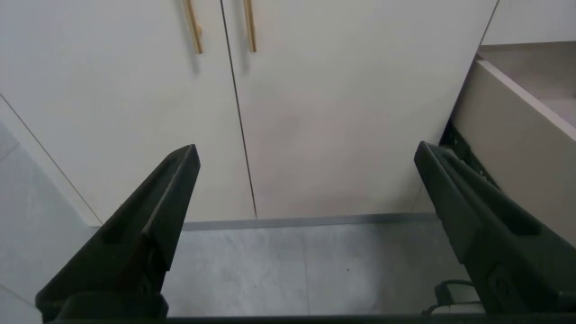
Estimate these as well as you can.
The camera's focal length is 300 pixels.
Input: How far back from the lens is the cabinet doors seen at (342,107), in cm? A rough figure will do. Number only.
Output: 55
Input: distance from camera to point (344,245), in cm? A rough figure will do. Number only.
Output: 82
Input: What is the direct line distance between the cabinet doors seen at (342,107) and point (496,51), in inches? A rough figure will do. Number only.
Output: 13
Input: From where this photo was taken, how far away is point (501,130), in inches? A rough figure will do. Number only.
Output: 19
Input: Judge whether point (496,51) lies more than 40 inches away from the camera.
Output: No.
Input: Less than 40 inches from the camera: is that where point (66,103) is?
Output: Yes.
